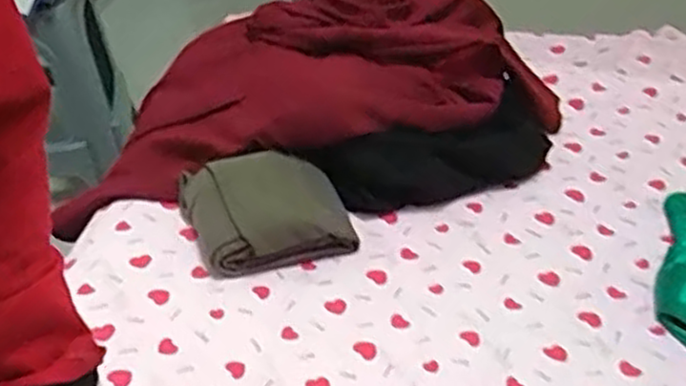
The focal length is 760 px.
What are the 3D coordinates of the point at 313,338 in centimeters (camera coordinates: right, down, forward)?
(-2.8, 13.7, 72.3)

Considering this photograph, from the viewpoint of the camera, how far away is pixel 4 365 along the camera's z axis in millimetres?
373

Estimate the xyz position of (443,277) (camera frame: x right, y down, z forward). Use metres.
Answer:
(0.102, 0.086, 0.789)

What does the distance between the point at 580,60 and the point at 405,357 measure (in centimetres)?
59.1

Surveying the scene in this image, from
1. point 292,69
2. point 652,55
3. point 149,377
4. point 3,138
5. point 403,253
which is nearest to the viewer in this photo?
point 3,138

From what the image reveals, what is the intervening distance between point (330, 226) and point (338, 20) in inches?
11.04

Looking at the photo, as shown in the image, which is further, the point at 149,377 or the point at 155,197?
the point at 155,197

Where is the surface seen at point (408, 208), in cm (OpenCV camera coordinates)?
(7.4, 1.8, 87.0)

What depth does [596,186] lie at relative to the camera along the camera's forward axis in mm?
913

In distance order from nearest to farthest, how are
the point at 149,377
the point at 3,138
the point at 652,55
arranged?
the point at 3,138 → the point at 149,377 → the point at 652,55

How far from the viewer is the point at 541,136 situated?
96.1 centimetres

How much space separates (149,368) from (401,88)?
0.429m

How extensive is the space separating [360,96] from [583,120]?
1.072 feet

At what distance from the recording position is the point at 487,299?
0.765m

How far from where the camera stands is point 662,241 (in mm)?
837

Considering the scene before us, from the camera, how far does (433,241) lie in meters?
0.834

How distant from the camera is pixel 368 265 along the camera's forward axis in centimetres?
80.5

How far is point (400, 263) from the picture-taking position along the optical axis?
80.7 cm

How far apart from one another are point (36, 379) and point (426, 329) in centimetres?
42.8

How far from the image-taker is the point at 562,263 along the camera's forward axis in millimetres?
816

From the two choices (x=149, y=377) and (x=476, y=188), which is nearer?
(x=149, y=377)

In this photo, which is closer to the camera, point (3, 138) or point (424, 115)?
point (3, 138)

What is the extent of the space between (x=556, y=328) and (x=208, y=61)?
1.767 ft
